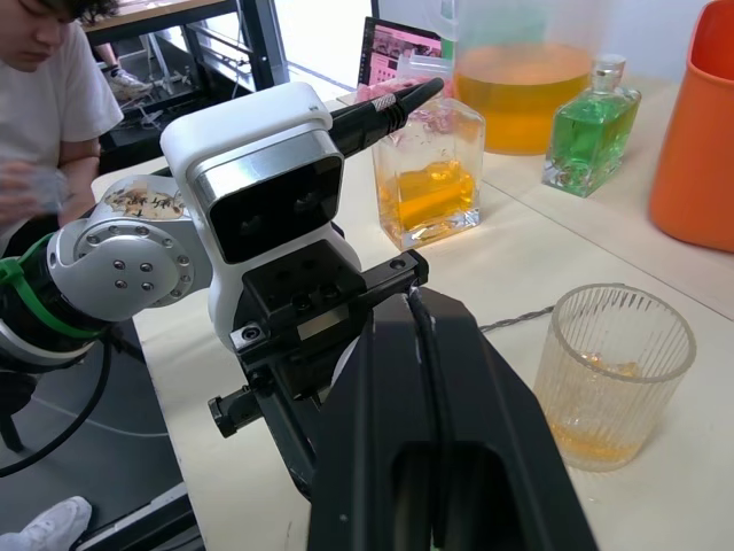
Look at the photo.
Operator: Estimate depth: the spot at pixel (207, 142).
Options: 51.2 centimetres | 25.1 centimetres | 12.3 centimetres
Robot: 12.3 centimetres
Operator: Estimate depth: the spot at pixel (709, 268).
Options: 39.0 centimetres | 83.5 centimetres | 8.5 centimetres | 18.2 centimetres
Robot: 39.0 centimetres
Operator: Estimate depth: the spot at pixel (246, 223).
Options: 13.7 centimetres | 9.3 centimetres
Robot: 13.7 centimetres
